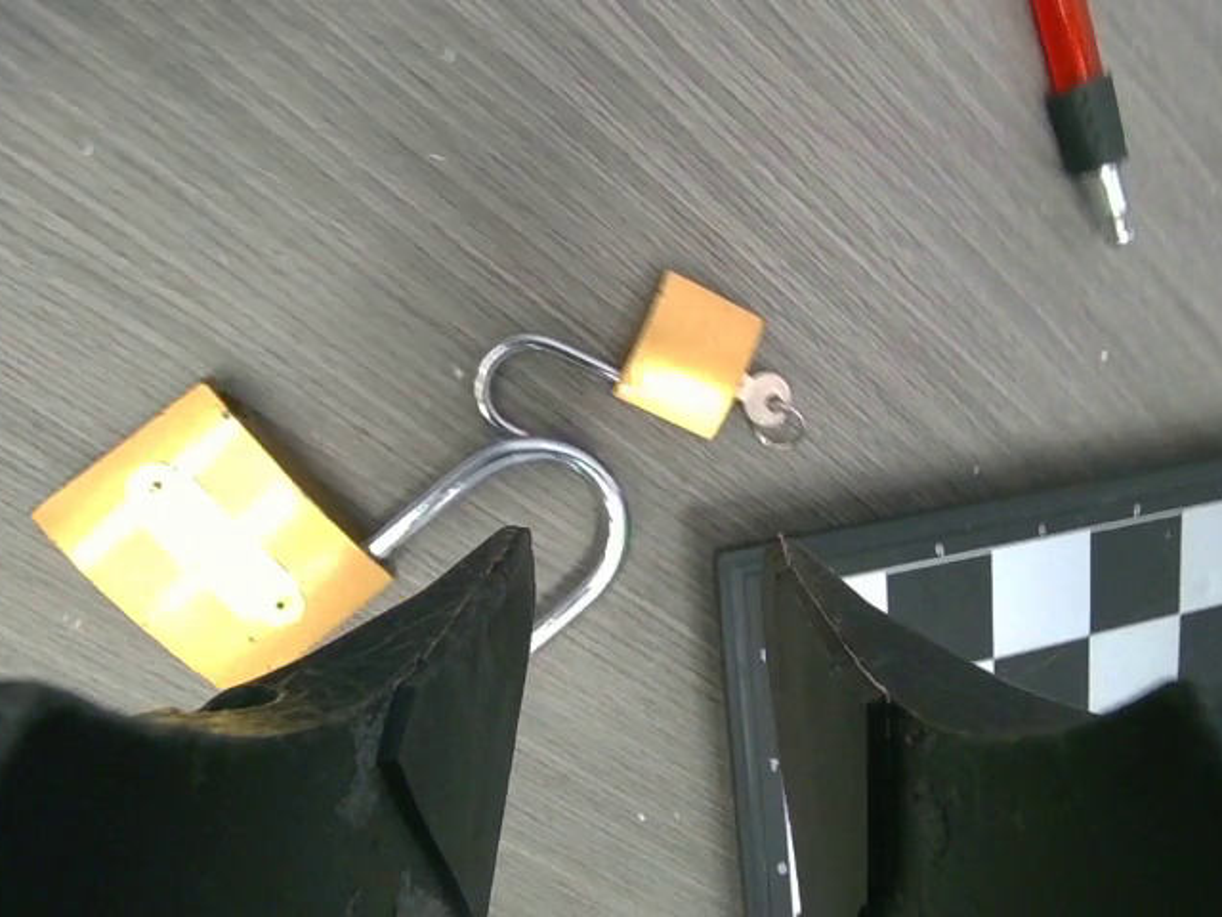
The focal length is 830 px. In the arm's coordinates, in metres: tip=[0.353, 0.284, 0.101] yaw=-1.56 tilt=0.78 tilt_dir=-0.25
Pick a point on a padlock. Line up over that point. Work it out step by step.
Padlock: pixel (184, 524)
Going straight down, the gripper lands at: (576, 480)
Gap right in the image ≈ -0.095 m
Gap up in the image ≈ -0.005 m
Image right, in the arm's axes = (cos(yaw), sin(yaw)) = (cos(-1.56), sin(-1.56)) = (0.011, -1.000)
Image up, in the arm's axes = (-sin(yaw), cos(yaw)) = (1.000, 0.011)
Move = gap right × image right + gap up × image up = -0.095 × (0.011, -1.000) + (-0.005) × (1.000, 0.011) = (-0.006, 0.095) m
Goal = tip + move = (0.353, 0.284) + (-0.006, 0.095) = (0.347, 0.379) m
Distance to move = √((-0.006)² + 0.095²) = 0.095 m
Lined up before the move (within 0.02 m)? 0.095 ≥ 0.02, so no
